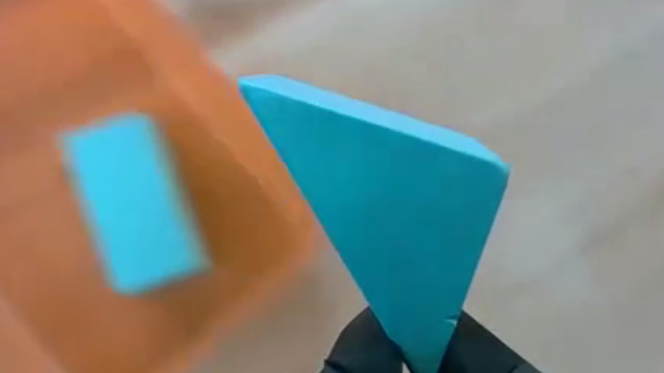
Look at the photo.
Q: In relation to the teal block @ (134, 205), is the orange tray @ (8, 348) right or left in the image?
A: left
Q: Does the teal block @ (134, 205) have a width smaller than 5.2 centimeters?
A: yes
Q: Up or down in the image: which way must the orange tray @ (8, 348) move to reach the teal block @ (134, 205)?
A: up
